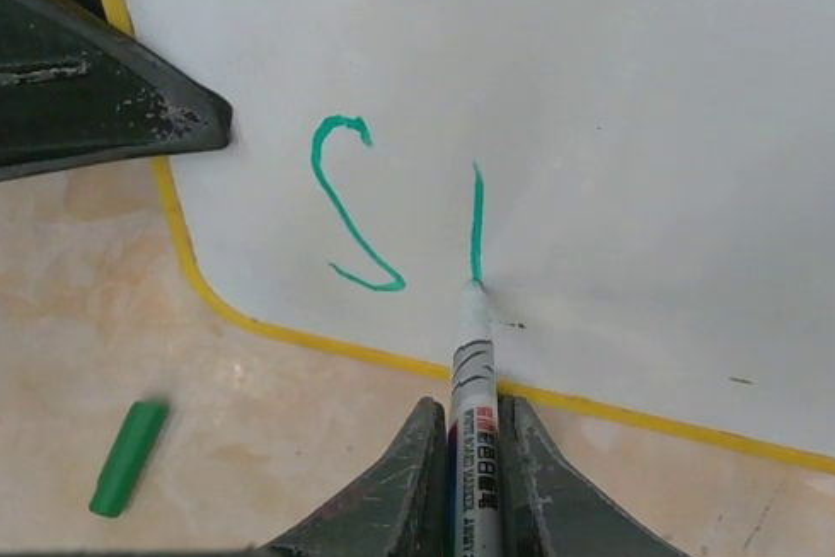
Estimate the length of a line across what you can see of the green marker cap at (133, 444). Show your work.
True span ≈ 4.3 cm
Edge pixels: (101, 515), (153, 401)
Span in the image = √((153 − 101)² + (515 − 401)²) = 125 px
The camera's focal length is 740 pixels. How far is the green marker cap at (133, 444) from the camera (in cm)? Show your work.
Depth = focal length × true span / span in the image = 740 × 4.3 / 125 = 25.5 cm
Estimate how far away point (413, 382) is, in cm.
26.2
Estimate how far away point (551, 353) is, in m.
0.22
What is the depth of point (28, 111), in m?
0.18
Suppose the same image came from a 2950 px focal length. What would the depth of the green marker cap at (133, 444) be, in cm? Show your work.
Depth = focal length × true span / span in the image = 2950 × 4.3 / 125 = 101.5 cm
